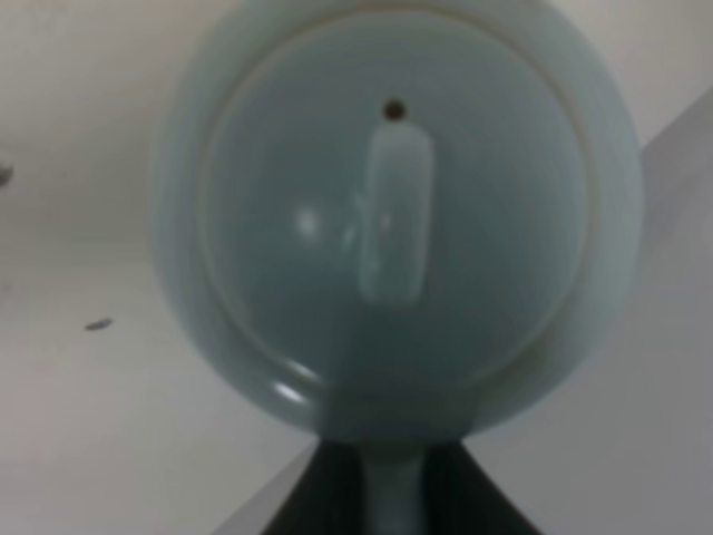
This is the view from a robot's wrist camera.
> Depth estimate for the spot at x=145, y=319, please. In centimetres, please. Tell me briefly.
The depth at the spot at x=145, y=319 is 29.9 cm.
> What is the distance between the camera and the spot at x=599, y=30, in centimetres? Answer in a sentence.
The range from the camera to the spot at x=599, y=30 is 26.3 cm.
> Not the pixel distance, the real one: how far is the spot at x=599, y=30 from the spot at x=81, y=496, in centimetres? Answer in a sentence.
Taking depth into account, the spot at x=599, y=30 and the spot at x=81, y=496 are 37.9 cm apart.
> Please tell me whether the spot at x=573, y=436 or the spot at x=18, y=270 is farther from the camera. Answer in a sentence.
Of the spot at x=573, y=436 and the spot at x=18, y=270, the camera is farther from the spot at x=573, y=436.
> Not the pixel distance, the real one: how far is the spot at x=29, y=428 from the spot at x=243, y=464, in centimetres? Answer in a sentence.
The spot at x=29, y=428 and the spot at x=243, y=464 are 16.9 cm apart.
